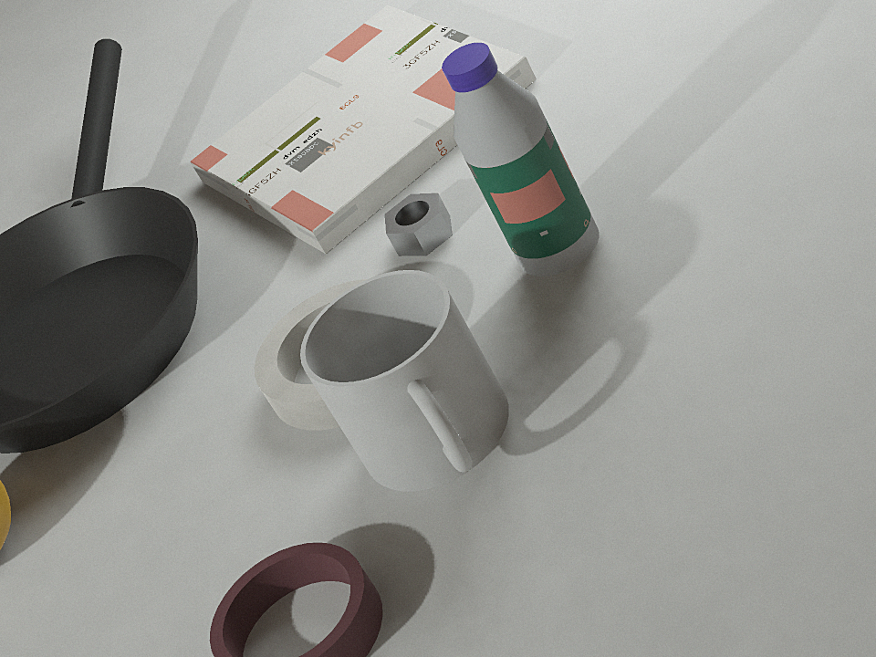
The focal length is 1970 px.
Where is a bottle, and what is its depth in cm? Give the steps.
Location: (518, 165)
Endpoints: (459, 47), (570, 268)
Span in pixels = √((570 - 459)² + (268 - 47)²) = 247 px
True span ≈ 15.5 cm
Depth = focal length × true span / span in pixels = 1970 × 15.5 / 247 = 123.6 cm
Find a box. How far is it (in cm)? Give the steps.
Location: (348, 129)
Endpoints: (253, 211), (467, 34)
Span in pixels = √((467 - 253)² + (211 - 34)²) = 278 px
True span ≈ 20.1 cm
Depth = focal length × true span / span in pixels = 1970 × 20.1 / 278 = 142.4 cm
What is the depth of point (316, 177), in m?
1.36
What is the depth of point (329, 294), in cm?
125.1
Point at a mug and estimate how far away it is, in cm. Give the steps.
Location: (415, 400)
Endpoints: (352, 287), (457, 476)
Span in pixels = √((457 - 352)² + (476 - 287)²) = 216 px
True span ≈ 12.5 cm
Depth = focal length × true span / span in pixels = 1970 × 12.5 / 216 = 114.0 cm
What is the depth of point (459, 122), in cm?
115.8
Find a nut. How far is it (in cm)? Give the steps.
Location: (418, 224)
Endpoints: (390, 240), (446, 209)
Span in pixels = √((446 - 390)² + (240 - 209)²) = 64 px
True span ≈ 4.2 cm
Depth = focal length × true span / span in pixels = 1970 × 4.2 / 64 = 129.3 cm
